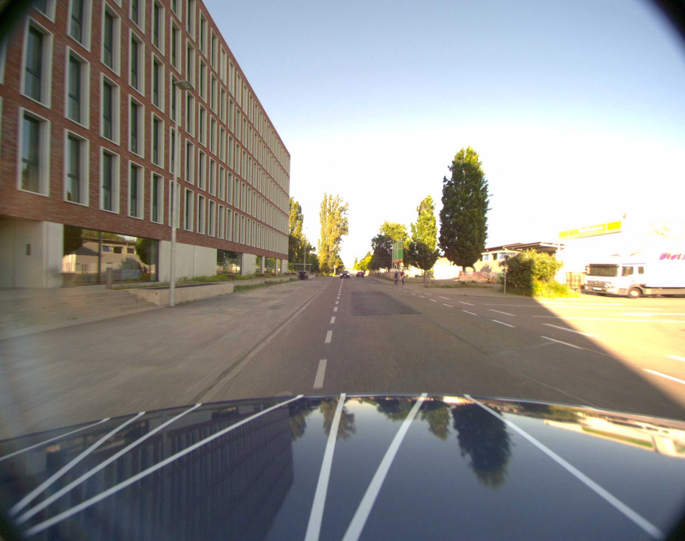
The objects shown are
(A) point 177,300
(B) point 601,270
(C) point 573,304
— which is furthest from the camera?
(B) point 601,270

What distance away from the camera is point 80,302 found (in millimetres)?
7735

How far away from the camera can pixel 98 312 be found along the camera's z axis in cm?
761

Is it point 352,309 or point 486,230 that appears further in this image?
point 486,230

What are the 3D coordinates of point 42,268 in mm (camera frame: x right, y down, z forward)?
(-11545, -171, 9225)

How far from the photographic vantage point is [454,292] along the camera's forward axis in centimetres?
2232

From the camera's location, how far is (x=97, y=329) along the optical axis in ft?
20.8

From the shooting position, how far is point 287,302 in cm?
1203

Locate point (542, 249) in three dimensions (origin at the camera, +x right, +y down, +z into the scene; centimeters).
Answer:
(2928, -343, 3536)

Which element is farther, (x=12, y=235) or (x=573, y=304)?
(x=573, y=304)

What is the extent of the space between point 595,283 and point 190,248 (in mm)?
29946

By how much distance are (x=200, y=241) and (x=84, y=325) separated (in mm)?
12906

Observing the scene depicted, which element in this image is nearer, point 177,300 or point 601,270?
point 177,300

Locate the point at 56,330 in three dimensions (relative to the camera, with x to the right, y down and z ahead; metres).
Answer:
(-7.33, 1.45, 6.14)

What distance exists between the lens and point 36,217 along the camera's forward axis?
8999mm

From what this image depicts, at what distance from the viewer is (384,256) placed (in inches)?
2009

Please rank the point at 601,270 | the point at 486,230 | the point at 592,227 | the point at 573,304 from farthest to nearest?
the point at 592,227
the point at 486,230
the point at 601,270
the point at 573,304

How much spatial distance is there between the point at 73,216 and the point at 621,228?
43.6 m

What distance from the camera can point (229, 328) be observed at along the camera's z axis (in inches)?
270

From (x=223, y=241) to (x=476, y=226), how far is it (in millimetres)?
24149

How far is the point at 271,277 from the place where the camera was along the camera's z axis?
85.6ft

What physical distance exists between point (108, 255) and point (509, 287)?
30.3 m

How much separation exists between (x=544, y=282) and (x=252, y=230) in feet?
91.1
